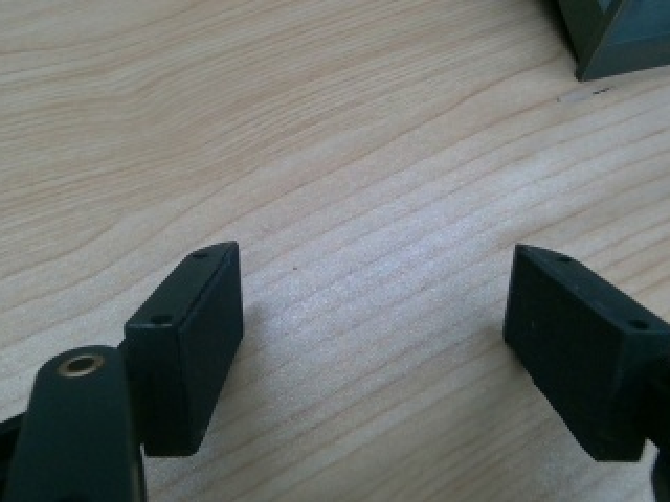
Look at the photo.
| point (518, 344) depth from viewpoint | 101 mm |
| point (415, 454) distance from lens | 99 mm |
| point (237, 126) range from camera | 143 mm |
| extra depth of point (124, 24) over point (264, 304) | 51 mm |
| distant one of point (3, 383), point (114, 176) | point (114, 176) |
